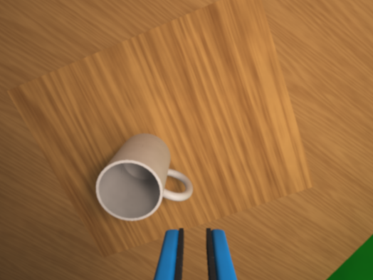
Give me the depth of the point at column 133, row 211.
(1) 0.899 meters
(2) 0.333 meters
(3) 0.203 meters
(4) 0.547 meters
2
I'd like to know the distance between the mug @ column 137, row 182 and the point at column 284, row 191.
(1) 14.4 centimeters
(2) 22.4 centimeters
2
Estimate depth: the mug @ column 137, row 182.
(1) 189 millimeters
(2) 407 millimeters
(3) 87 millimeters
2
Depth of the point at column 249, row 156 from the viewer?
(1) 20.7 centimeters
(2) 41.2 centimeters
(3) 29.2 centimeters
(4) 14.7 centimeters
2
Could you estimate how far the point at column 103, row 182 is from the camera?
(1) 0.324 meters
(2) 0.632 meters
1
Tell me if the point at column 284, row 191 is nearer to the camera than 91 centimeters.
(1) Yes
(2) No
1
